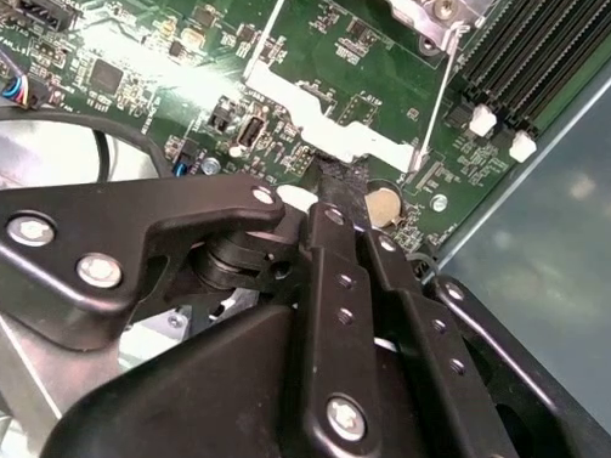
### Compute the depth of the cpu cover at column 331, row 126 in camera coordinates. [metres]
0.194 metres from the camera.

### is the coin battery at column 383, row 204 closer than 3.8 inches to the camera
no

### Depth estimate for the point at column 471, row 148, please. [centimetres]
About 20.3 centimetres.

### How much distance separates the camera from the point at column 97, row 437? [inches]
It's about 2.0 inches away.

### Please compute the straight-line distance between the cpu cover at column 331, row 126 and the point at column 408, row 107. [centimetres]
Just about 3.2 centimetres.

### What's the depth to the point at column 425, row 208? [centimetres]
21.7 centimetres, roughly.

